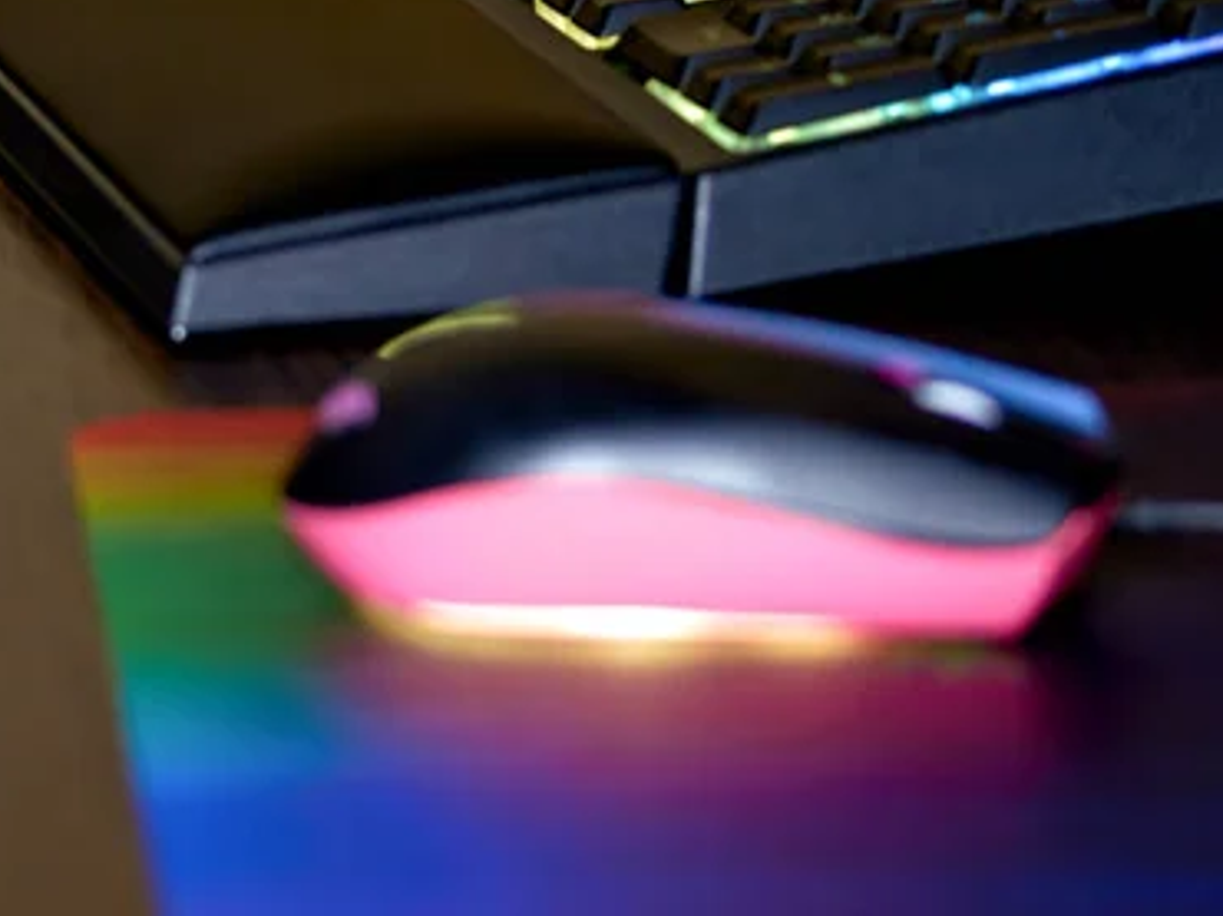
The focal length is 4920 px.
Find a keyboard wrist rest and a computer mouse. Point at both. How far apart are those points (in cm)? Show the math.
Keyboard wrist rest: at (173, 14), depth: about 99.2 cm
Computer mouse: at (695, 481), depth: about 79.5 cm
Difference in the image plane: about 12.8 cm
Depth difference = 99.2 - 79.5 = 19.7 cm
Straight-line distance = sqrt(difference in the image plane^2 + depth difference^2) = sqrt(12.8^2 + 19.7^2) = 23.5 cm
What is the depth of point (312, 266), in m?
0.91
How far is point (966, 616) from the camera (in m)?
0.81
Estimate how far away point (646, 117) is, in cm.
94.0
